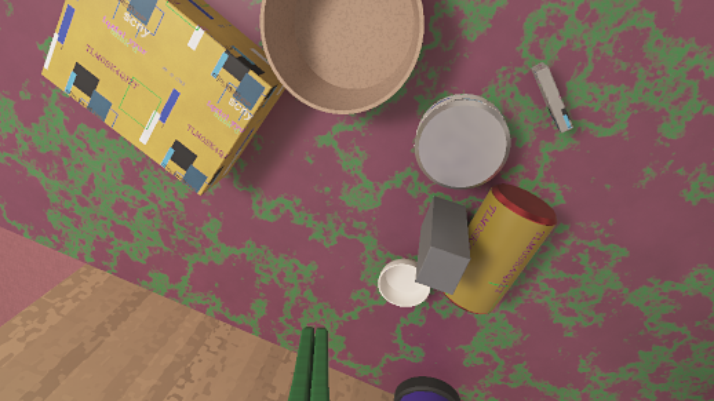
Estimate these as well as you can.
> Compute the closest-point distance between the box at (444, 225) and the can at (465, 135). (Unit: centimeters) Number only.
2.4
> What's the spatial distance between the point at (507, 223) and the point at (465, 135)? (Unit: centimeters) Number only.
8.8
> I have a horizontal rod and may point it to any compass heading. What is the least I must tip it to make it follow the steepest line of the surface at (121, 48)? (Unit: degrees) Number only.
0
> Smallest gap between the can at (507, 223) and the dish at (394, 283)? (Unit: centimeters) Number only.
1.3
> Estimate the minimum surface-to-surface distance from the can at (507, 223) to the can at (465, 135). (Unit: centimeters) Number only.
0.9
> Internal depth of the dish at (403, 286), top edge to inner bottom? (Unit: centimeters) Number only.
1.9
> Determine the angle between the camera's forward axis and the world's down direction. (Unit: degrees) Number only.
26
